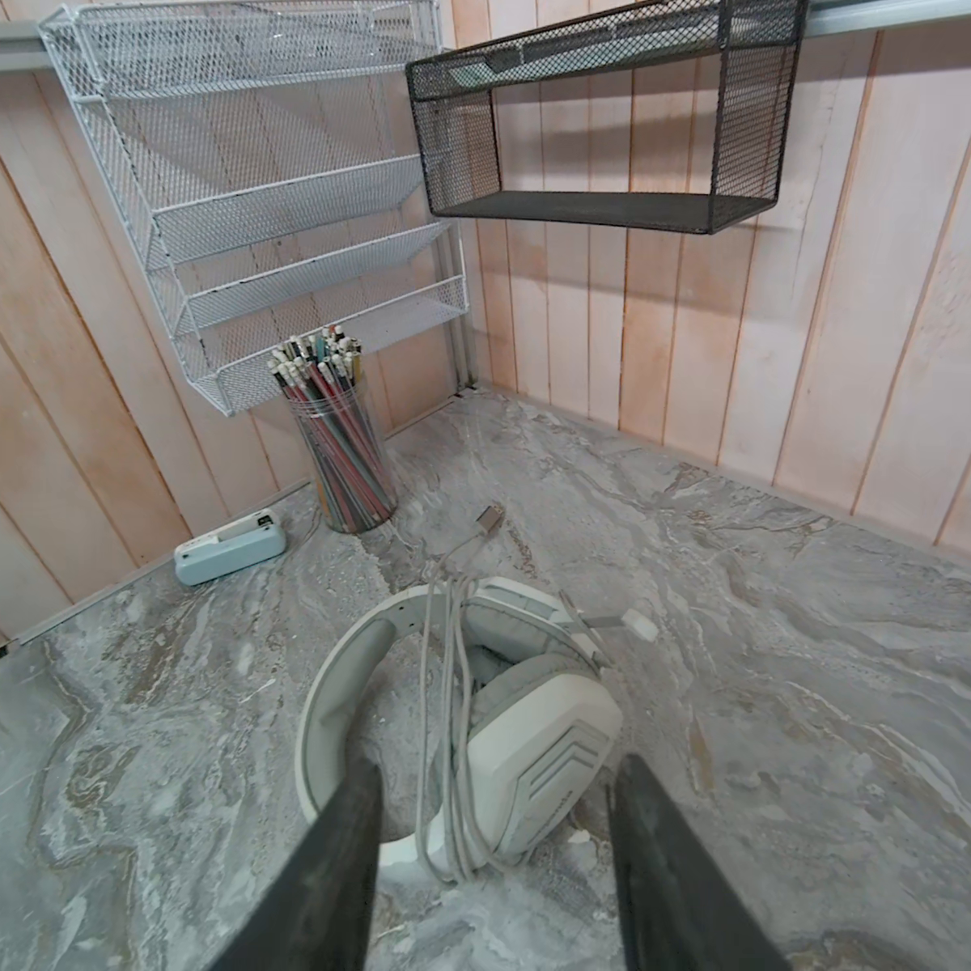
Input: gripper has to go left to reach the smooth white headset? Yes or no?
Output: no
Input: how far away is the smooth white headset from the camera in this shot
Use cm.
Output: 28.0
